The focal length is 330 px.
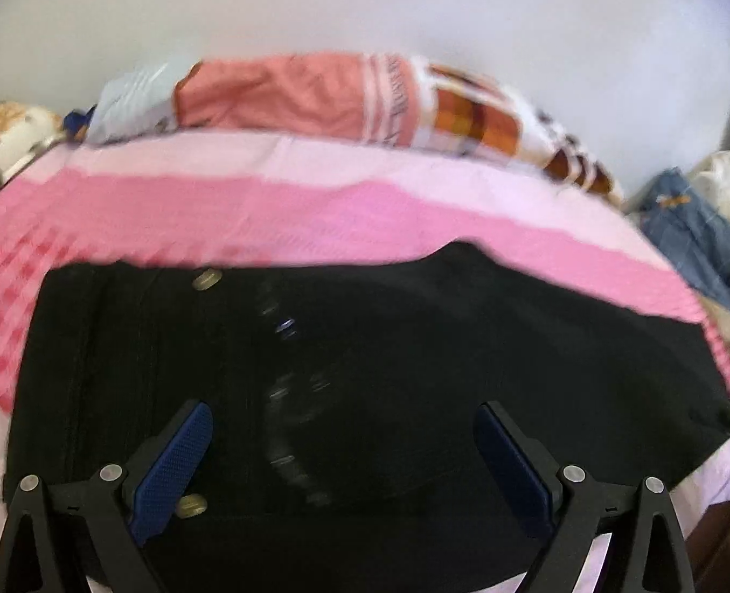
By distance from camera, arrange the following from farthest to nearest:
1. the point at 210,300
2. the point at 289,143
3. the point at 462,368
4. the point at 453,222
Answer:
the point at 289,143 → the point at 453,222 → the point at 462,368 → the point at 210,300

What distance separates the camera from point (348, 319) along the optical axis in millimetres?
178

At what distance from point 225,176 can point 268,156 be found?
71 mm

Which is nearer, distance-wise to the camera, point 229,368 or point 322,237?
point 229,368

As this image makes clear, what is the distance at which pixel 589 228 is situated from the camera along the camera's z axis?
1.484 feet

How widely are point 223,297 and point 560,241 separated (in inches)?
15.91

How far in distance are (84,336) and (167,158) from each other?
30.3 cm

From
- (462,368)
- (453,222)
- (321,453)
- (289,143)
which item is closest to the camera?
(321,453)

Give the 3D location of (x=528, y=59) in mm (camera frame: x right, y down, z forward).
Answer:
(345, -486, 492)

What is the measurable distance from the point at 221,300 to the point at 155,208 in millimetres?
181

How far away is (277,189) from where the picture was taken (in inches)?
12.29

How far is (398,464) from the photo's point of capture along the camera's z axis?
0.14 metres

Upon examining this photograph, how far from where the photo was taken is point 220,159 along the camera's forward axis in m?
0.34

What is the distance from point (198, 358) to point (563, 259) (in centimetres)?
38.8

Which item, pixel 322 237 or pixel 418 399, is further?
pixel 322 237

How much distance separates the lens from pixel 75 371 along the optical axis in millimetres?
108

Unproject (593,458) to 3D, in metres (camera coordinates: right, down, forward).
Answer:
(0.153, 0.103, 0.160)

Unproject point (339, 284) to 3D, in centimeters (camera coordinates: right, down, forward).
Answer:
(-1.4, -0.7, 18.9)

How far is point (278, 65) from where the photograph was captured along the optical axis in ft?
1.28

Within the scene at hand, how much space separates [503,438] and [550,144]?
0.63m

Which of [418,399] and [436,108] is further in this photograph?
[436,108]

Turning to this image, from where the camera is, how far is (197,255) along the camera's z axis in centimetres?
21.5

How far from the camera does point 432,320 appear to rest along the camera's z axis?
0.20 meters
